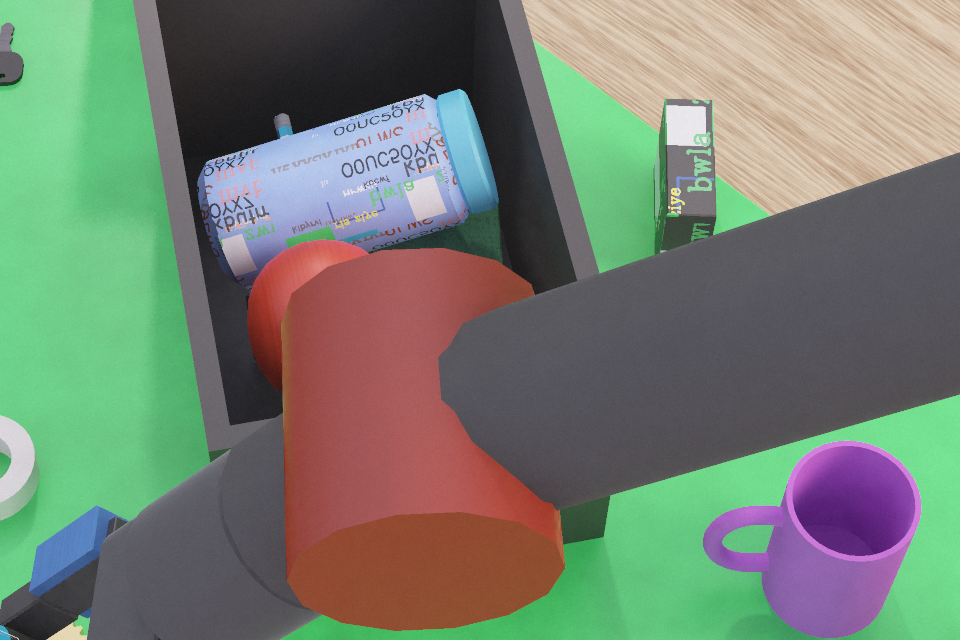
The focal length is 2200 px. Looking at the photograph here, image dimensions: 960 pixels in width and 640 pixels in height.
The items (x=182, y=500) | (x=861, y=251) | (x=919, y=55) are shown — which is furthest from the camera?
(x=919, y=55)

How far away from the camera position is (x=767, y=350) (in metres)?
0.72

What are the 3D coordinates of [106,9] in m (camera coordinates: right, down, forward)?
(-0.232, -0.192, 1.366)

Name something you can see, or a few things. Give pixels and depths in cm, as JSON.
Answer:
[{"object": "jar", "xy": [349, 183], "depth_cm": 111.0}]

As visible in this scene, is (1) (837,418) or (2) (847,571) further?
(2) (847,571)

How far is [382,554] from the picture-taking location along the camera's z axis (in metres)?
0.77

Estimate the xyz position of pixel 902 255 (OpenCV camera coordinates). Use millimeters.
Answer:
(133, -20, 696)

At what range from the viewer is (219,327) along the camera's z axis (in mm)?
1244

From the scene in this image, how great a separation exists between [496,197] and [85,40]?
1.136 feet

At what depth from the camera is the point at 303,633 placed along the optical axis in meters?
1.15

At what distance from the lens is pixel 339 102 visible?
1290 mm

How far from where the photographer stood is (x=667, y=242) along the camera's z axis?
1234mm

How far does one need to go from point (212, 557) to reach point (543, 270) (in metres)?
0.38

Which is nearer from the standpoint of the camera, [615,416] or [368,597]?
[615,416]

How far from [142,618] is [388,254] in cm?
19.2

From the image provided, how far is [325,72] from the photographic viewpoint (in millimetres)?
1263

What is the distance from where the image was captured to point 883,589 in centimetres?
112.3

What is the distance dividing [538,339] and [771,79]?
1.73 metres
